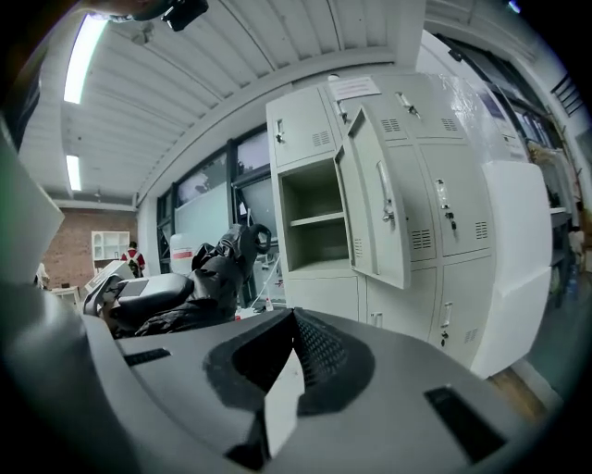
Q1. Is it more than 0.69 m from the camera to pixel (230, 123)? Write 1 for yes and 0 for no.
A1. 1

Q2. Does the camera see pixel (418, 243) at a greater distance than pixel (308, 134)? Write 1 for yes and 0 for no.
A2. 0

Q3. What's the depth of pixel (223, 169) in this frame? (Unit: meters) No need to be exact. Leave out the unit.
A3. 1.80

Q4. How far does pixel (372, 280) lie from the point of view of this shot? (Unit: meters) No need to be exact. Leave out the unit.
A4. 0.43

